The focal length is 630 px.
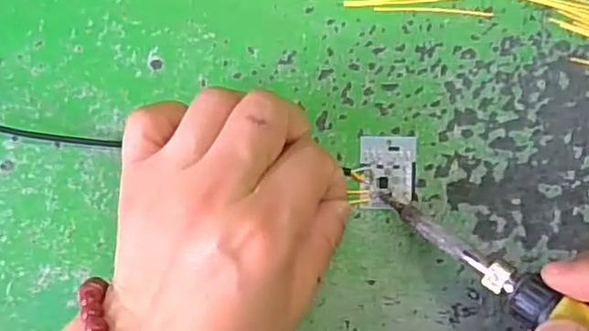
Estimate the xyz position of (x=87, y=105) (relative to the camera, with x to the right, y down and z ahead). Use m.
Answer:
(-0.089, -0.026, 0.272)

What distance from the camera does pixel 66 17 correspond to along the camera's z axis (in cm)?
27.0

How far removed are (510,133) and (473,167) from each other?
0.02 metres

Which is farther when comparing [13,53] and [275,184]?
[13,53]

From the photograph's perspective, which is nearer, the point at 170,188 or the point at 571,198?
the point at 170,188

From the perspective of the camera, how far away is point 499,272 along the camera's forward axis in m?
0.24

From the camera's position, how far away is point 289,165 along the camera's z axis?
23.2 centimetres

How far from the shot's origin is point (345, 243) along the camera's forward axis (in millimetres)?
280

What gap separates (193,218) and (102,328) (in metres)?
0.06

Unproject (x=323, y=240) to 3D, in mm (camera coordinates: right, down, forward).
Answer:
(12, 31, 256)

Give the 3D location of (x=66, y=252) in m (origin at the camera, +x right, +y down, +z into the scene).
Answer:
(-0.099, 0.038, 0.274)

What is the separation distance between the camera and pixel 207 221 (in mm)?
219

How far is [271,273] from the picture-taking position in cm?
22.0

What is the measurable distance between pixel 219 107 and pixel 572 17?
6.53 inches

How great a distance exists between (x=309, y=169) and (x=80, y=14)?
0.405ft

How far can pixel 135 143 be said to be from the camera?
242 millimetres

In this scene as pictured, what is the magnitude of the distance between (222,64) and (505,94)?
0.13 m

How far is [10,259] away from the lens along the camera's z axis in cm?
27.3

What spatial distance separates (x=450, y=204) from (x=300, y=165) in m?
0.09

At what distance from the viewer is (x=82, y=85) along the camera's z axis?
271mm
